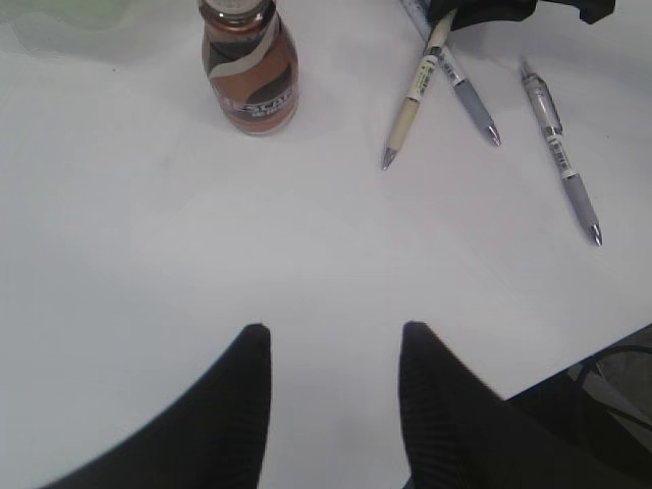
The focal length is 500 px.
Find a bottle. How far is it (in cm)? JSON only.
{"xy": [248, 50], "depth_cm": 26.6}
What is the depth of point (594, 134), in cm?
39.0
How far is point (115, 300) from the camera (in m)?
0.358
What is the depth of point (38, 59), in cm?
37.6
